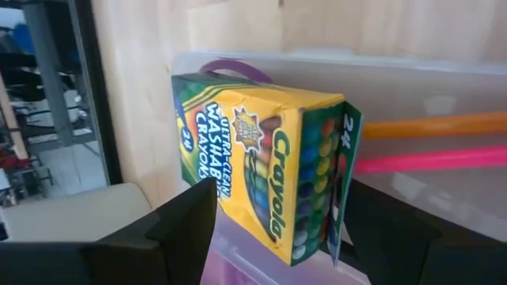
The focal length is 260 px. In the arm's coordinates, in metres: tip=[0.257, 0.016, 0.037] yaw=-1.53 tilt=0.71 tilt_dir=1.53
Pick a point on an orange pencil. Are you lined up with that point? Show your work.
Orange pencil: at (444, 124)
Spot straight below the gripper: (334, 156)
Gap right in the picture ≈ 0.049 m
Gap up in the picture ≈ 0.027 m
Picture right, in the arm's axes = (cos(yaw), sin(yaw)) = (cos(-1.53), sin(-1.53)) = (0.041, -0.999)
Picture up, in the arm's axes = (-sin(yaw), cos(yaw)) = (0.999, 0.041)
Move = gap right · picture right + gap up · picture up = 0.049 · (0.041, -0.999) + 0.027 · (0.999, 0.041) = (0.029, -0.048) m
Goal = tip + move = (0.257, 0.016) + (0.029, -0.048) = (0.286, -0.032) m
Length of the move = √(0.029² + (-0.048)²) = 0.056 m
Lined up (within 0.02 m)? 0.056 ≥ 0.02, so no
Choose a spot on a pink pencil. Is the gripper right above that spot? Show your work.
Pink pencil: at (428, 161)
Spot straight below the gripper: (334, 156)
Gap right in the picture ≈ 0.046 m
Gap up in the picture ≈ 0.010 m
Picture right, in the arm's axes = (cos(yaw), sin(yaw)) = (cos(-1.53), sin(-1.53)) = (0.041, -0.999)
Picture up, in the arm's axes = (-sin(yaw), cos(yaw)) = (0.999, 0.041)
Move = gap right · picture right + gap up · picture up = 0.046 · (0.041, -0.999) + 0.010 · (0.999, 0.041) = (0.012, -0.046) m
Goal = tip + move = (0.257, 0.016) + (0.012, -0.046) = (0.269, -0.030) m
Length of the move = √(0.012² + (-0.046)²) = 0.048 m
Lined up (within 0.02 m)? 0.048 ≥ 0.02, so no
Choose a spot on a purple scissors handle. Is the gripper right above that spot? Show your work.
Purple scissors handle: at (239, 69)
Spot straight below the gripper: (334, 156)
Gap right in the picture ≈ -0.067 m
Gap up in the picture ≈ 0.049 m
Picture right, in the arm's axes = (cos(yaw), sin(yaw)) = (cos(-1.53), sin(-1.53)) = (0.041, -0.999)
Picture up, in the arm's axes = (-sin(yaw), cos(yaw)) = (0.999, 0.041)
Move = gap right · picture right + gap up · picture up = -0.067 · (0.041, -0.999) + 0.049 · (0.999, 0.041) = (0.046, 0.069) m
Goal = tip + move = (0.257, 0.016) + (0.046, 0.069) = (0.303, 0.085) m
Length of the move = √(0.046² + 0.069²) = 0.083 m
Lined up (within 0.02 m)? 0.083 ≥ 0.02, so no
